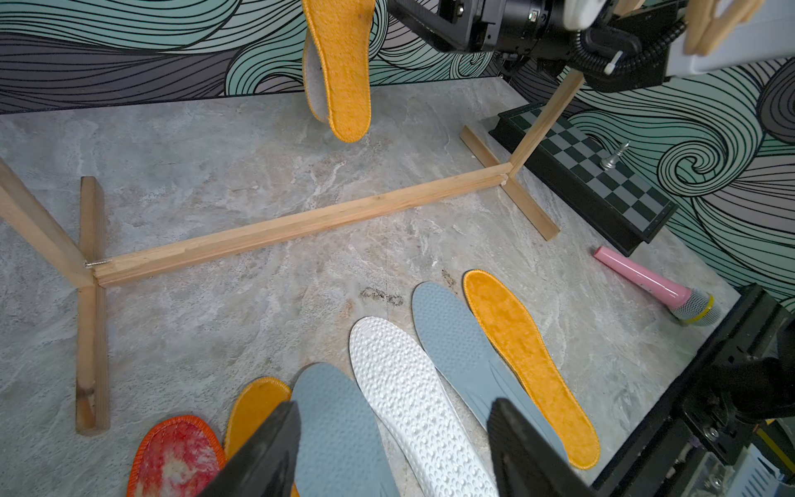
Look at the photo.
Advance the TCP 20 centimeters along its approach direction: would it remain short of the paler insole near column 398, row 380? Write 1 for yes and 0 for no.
0
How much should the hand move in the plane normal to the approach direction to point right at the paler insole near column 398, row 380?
right 0.7 centimeters, down 16.7 centimeters
